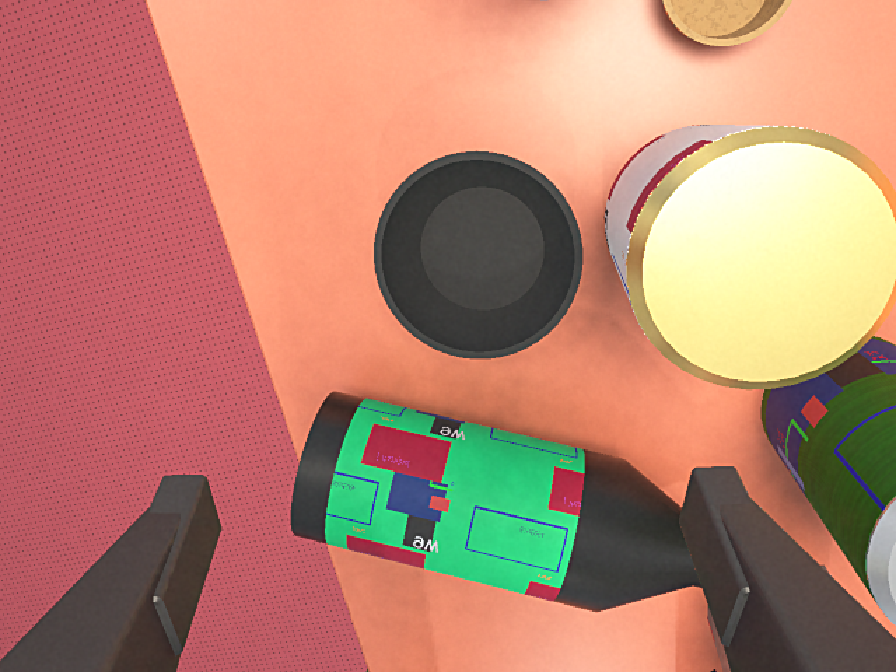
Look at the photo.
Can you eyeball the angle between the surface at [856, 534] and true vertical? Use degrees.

0

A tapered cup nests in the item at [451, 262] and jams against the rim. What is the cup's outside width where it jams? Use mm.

79

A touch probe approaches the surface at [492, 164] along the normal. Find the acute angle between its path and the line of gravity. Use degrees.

64

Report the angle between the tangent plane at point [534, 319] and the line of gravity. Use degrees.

27

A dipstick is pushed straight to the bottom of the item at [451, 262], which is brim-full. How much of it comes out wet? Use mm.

23

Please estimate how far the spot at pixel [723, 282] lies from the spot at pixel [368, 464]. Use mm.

156

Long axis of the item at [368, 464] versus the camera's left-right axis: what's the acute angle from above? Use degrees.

11

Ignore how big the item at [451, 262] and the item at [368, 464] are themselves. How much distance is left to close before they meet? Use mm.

29

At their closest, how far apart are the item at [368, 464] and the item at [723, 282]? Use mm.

66

